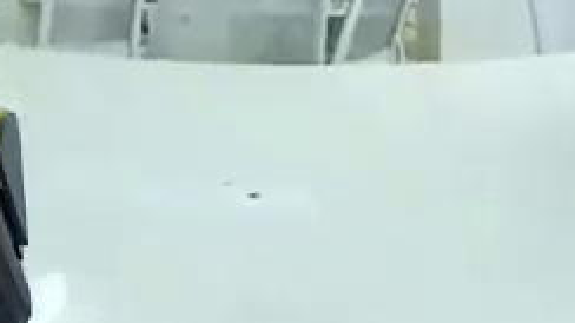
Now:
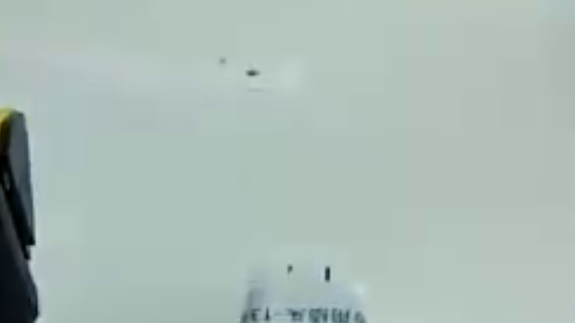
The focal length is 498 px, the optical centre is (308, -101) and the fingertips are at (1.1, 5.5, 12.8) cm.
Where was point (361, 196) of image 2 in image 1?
[354, 296]
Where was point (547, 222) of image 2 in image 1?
[535, 302]
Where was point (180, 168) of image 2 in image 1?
[191, 275]
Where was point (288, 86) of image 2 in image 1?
[286, 204]
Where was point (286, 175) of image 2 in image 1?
[287, 280]
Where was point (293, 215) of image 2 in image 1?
[293, 309]
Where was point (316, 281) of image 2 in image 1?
out of view
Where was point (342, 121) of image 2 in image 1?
[336, 234]
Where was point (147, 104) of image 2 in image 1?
[157, 221]
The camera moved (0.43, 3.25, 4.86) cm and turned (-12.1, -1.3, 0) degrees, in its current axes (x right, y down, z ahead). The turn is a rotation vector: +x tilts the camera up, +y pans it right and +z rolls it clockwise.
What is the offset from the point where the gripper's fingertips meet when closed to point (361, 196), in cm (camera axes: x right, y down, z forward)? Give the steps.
In image 1: (354, 296)
Lens distortion: too large to triangulate
Estimated depth ≈ 22.4 cm
Right of the camera ≈ 2.8 cm
Down from the camera ≈ 15.4 cm
Offset = (right, down, depth) - fingertips = (2.8, 15.4, 22.4) - (1.1, 5.5, 12.8) = (1.7, 9.9, 9.6) cm
If I closed now, would that point be between the fingertips? no
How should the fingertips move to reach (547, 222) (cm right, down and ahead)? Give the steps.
In image 1: (535, 302)
Lens distortion: too large to triangulate
Estimated depth ≈ 18.3 cm
Right of the camera ≈ 11.6 cm
Down from the camera ≈ 15.7 cm
Offset = (right, down, depth) - fingertips = (11.6, 15.7, 18.3) - (1.1, 5.5, 12.8) = (10.5, 10.2, 5.5) cm
If I closed now, would that point be between the fingertips? no
